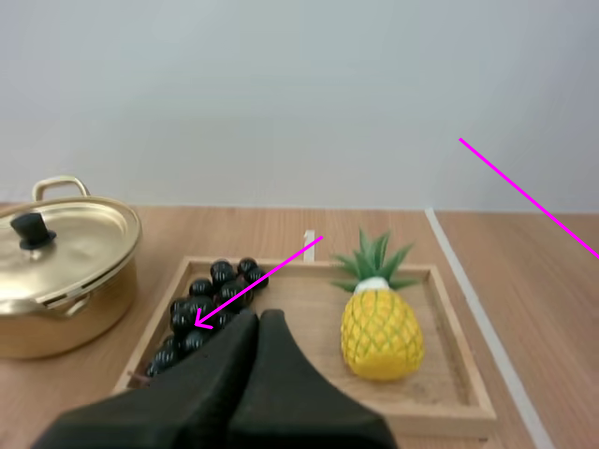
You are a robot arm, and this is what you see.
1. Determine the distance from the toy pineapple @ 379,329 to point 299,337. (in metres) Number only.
0.086
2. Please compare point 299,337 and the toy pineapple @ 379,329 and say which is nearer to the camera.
toy pineapple @ 379,329
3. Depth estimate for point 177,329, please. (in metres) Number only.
0.255
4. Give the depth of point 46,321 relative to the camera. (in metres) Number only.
0.263
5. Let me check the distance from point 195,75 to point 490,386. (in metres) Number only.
0.421
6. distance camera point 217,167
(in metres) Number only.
0.479
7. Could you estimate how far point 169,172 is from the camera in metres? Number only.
0.487
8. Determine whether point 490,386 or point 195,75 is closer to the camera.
point 490,386
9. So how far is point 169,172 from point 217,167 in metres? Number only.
0.067
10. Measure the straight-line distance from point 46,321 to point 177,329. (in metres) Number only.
0.100
